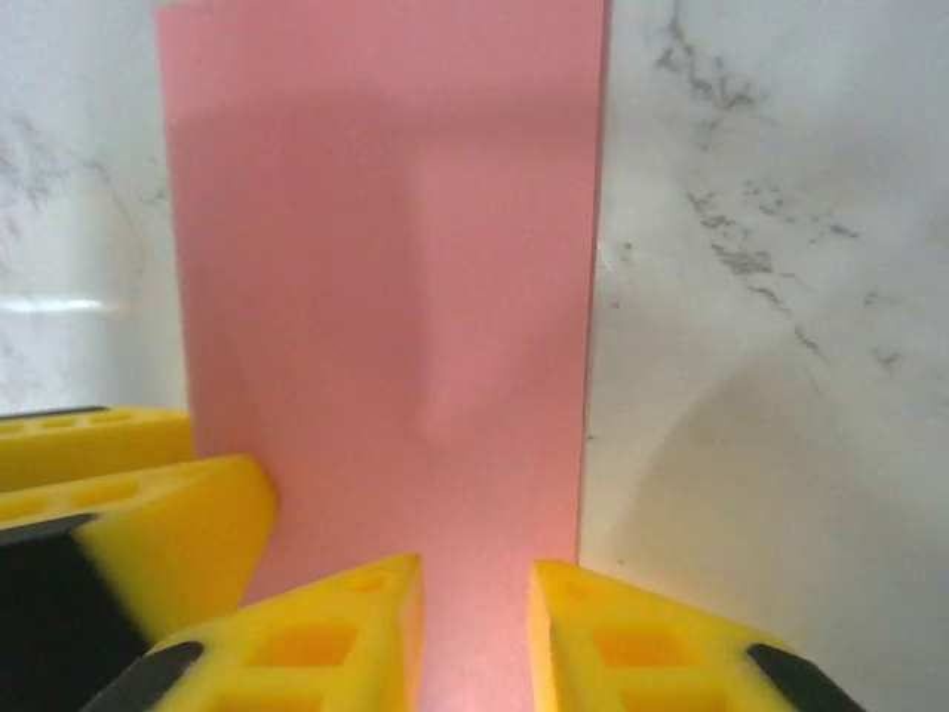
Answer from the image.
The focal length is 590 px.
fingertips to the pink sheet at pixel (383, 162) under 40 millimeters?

No

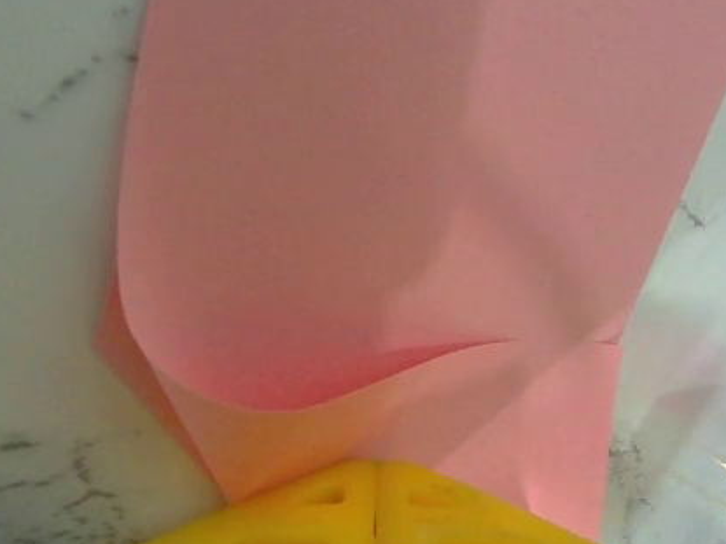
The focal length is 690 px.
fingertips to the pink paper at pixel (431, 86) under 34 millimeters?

No

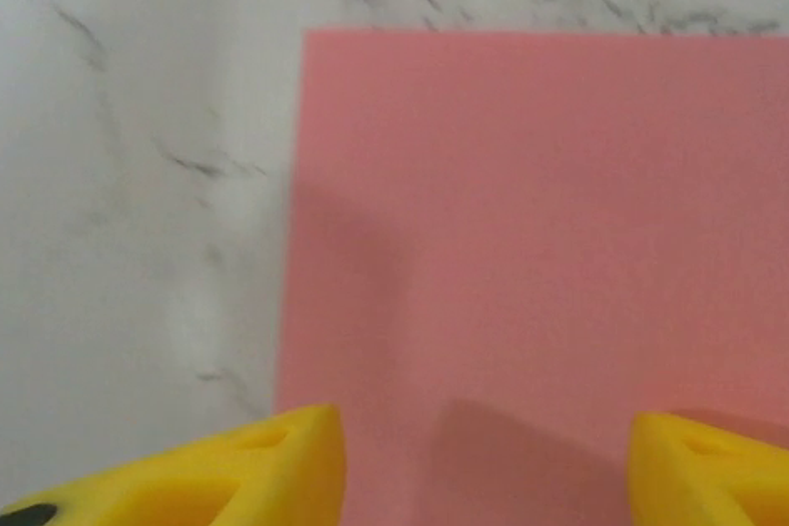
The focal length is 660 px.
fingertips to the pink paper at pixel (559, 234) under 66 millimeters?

Yes

